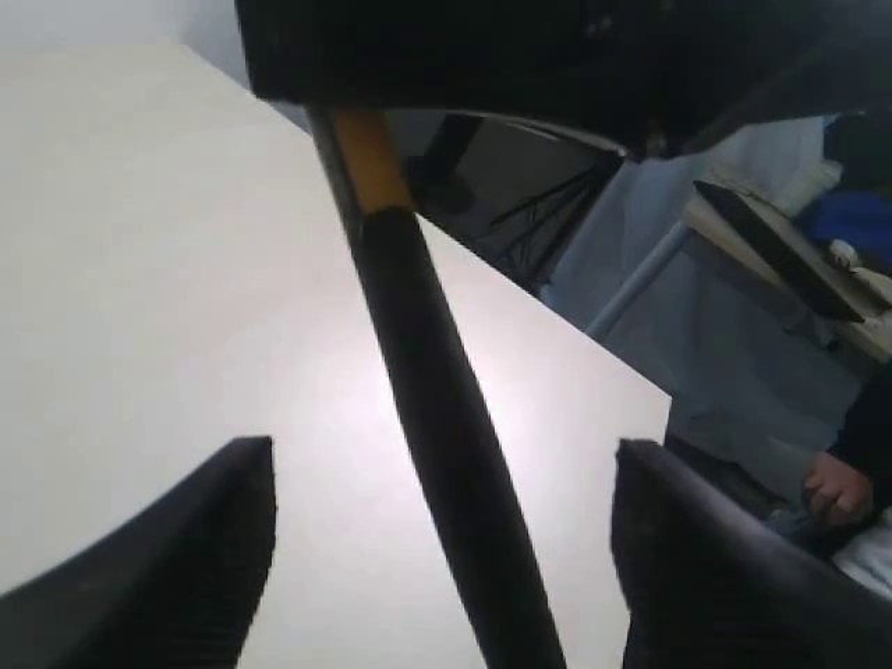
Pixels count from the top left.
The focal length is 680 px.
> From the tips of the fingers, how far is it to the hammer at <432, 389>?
The hammer at <432, 389> is 3.3 cm away.
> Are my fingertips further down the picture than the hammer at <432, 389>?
Yes.
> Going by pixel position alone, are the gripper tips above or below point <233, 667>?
The gripper tips appear above point <233, 667> in the shot.
